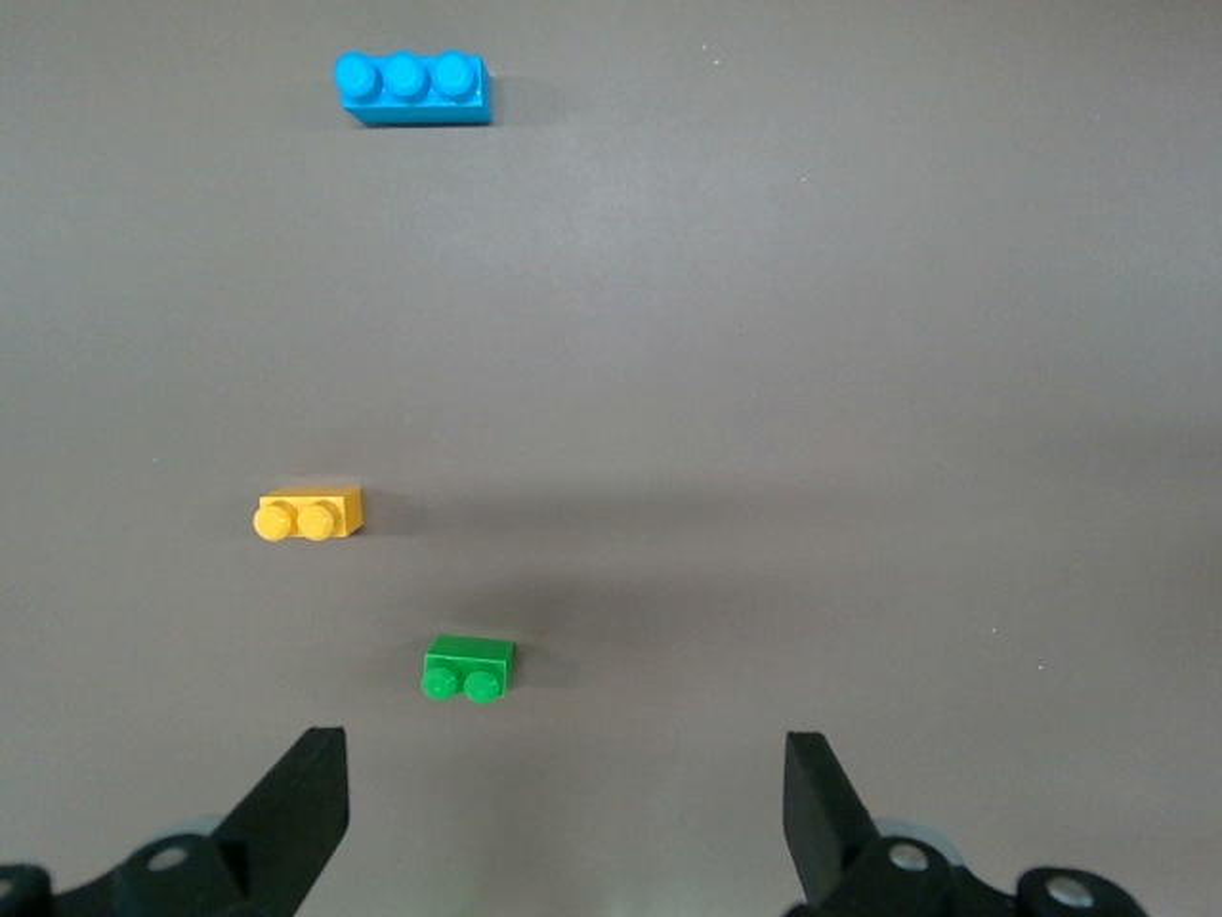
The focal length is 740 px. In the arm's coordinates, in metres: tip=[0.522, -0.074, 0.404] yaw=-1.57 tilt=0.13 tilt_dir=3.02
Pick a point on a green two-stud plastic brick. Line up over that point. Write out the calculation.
Green two-stud plastic brick: pixel (472, 667)
Going straight down, the gripper lands at: (612, 434)
Gap right in the picture ≈ -0.107 m
Gap up in the picture ≈ -0.170 m
Picture right, in the arm's axes = (cos(yaw), sin(yaw)) = (cos(-1.57), sin(-1.57)) = (0.001, -1.000)
Picture up, in the arm's axes = (-sin(yaw), cos(yaw)) = (1.000, 0.001)
Move = gap right · picture right + gap up · picture up = -0.107 · (0.001, -1.000) + (-0.170) · (1.000, 0.001) = (-0.170, 0.107) m
Goal = tip + move = (0.522, -0.074) + (-0.170, 0.107) = (0.352, 0.033) m
Length of the move = √((-0.170)² + 0.107²) = 0.201 m
Lined up before the move (within 0.02 m)? 0.201 ≥ 0.02, so no
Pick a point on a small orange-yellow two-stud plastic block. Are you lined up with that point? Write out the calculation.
Small orange-yellow two-stud plastic block: pixel (316, 514)
Going straight down, the gripper lands at: (612, 434)
Gap right in the picture ≈ -0.211 m
Gap up in the picture ≈ -0.047 m
Picture right, in the arm's axes = (cos(yaw), sin(yaw)) = (cos(-1.57), sin(-1.57)) = (0.001, -1.000)
Picture up, in the arm's axes = (-sin(yaw), cos(yaw)) = (1.000, 0.001)
Move = gap right · picture right + gap up · picture up = -0.211 · (0.001, -1.000) + (-0.047) · (1.000, 0.001) = (-0.047, 0.211) m
Goal = tip + move = (0.522, -0.074) + (-0.047, 0.211) = (0.475, 0.137) m
Length of the move = √((-0.047)² + 0.211²) = 0.216 m
Lined up (within 0.02 m)? 0.216 ≥ 0.02, so no
